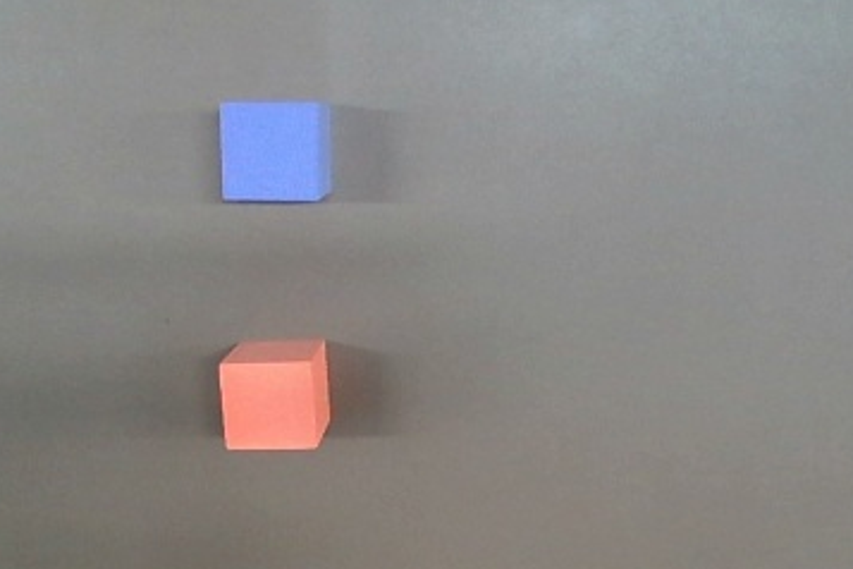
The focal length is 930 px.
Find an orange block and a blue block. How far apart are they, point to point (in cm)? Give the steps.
Orange block: pixel (273, 383), depth ≈ 60.4 cm
Blue block: pixel (273, 144), depth ≈ 57.0 cm
Gap in the image plane ≈ 15.0 cm
Depth gap = 60.4 - 57.0 = 3.4 cm
Straight-line distance = sqrt(gap in the image plane^2 + depth gap^2) = sqrt(15.0^2 + 3.4^2) = 15.4 cm
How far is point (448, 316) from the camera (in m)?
0.653
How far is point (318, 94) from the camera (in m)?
0.621
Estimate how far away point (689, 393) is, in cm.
65.6
